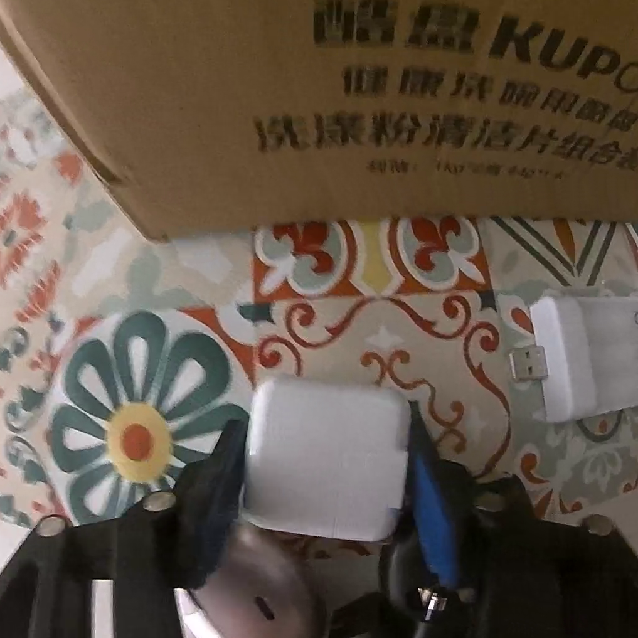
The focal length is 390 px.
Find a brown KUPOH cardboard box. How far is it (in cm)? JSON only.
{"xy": [242, 65], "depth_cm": 6.5}
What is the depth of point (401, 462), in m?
0.097
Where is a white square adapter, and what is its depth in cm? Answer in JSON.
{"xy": [326, 467], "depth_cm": 9.7}
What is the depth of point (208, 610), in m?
0.085
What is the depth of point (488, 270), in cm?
14.1
